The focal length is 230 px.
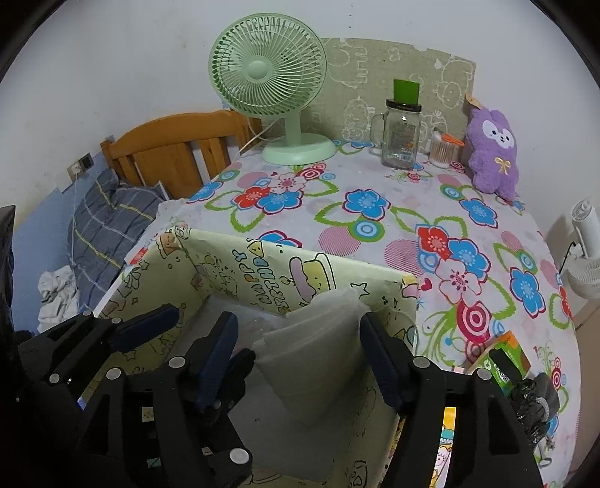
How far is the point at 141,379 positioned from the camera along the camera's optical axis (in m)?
0.064

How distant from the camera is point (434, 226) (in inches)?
11.62

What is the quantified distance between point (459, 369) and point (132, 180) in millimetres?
1336

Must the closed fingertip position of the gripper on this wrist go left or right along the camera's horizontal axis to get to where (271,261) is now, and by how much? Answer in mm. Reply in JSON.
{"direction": "left", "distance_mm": 19}

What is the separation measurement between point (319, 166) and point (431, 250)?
28.0 centimetres

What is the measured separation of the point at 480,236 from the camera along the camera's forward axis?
0.898 feet

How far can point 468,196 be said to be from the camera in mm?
346

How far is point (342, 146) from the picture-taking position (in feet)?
1.691

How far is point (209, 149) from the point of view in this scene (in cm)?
66.9

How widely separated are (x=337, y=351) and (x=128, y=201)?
3.255ft

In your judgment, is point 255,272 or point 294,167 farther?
point 294,167

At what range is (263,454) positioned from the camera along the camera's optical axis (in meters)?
0.129

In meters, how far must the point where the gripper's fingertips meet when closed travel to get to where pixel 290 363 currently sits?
0.025

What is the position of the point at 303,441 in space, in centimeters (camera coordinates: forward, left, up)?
(13.4, -0.4, -14.0)

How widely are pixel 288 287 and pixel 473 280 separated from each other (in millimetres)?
232

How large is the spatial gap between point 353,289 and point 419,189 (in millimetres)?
327

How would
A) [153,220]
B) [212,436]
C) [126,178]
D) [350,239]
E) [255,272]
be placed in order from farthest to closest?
[126,178], [153,220], [350,239], [255,272], [212,436]

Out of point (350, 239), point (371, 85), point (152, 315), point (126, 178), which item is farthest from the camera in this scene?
point (126, 178)

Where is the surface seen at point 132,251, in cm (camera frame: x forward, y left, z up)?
(47.1, 41.5, 1.5)

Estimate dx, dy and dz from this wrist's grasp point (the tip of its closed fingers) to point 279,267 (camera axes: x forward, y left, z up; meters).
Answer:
(0.029, 0.014, 0.030)

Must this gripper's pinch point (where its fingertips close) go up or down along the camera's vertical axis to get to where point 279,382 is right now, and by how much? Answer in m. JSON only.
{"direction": "down", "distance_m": 0.040}

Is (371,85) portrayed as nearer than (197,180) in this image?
Yes

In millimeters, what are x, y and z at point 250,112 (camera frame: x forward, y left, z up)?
(370, 90, 274)

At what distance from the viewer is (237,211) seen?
14.08 inches

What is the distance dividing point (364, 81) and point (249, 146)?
0.367 m

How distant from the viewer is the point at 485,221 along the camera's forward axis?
0.296 metres

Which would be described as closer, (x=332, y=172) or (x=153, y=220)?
(x=332, y=172)
